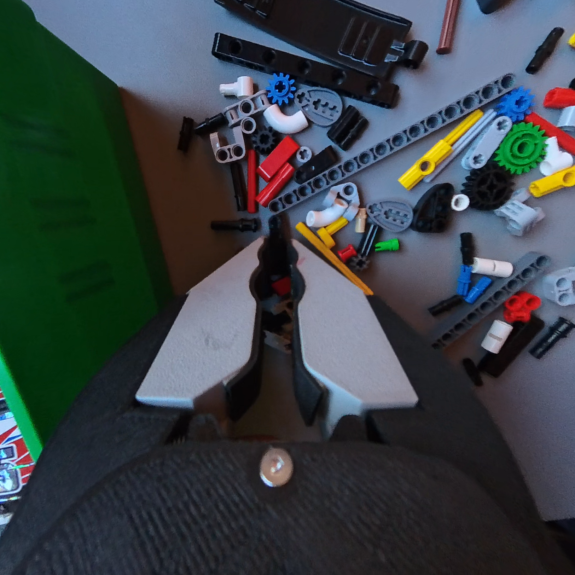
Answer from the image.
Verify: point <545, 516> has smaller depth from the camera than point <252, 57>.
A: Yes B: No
B
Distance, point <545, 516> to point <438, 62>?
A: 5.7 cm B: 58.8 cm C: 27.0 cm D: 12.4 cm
C
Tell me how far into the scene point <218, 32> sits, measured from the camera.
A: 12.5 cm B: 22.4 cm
A
